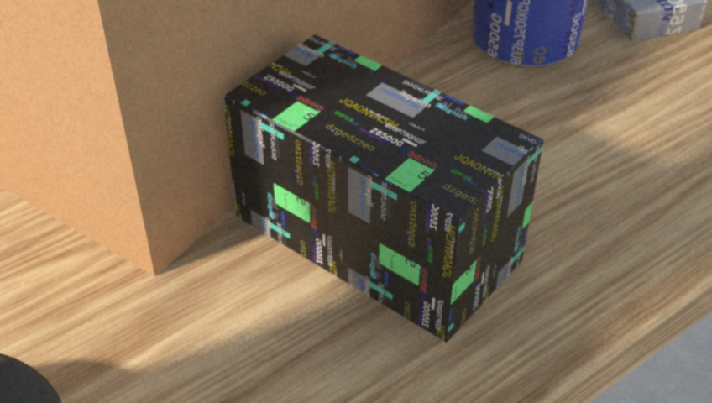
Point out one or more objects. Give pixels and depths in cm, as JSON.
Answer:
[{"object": "box", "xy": [382, 180], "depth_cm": 38.7}]

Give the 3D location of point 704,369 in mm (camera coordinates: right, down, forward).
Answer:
(562, 271, 1549)

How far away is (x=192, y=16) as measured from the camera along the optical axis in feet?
1.30

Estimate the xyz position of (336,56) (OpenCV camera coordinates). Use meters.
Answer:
(-0.009, -0.067, 0.448)

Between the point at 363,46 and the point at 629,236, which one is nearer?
the point at 629,236

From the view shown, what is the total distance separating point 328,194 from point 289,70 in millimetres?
65

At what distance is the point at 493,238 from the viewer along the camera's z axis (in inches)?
16.13

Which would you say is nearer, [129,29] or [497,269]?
[129,29]

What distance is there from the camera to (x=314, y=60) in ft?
1.46

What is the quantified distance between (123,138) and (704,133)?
12.46 inches

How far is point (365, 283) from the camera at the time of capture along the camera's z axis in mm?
436

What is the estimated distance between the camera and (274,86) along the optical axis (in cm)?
43.1

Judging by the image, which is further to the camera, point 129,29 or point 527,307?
point 527,307

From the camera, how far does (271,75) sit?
43.7 centimetres

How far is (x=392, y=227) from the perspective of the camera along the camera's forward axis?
1.310 feet

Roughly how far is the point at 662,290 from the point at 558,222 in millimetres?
61

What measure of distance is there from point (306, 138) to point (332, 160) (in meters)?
0.01

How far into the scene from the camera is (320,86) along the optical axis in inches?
16.96
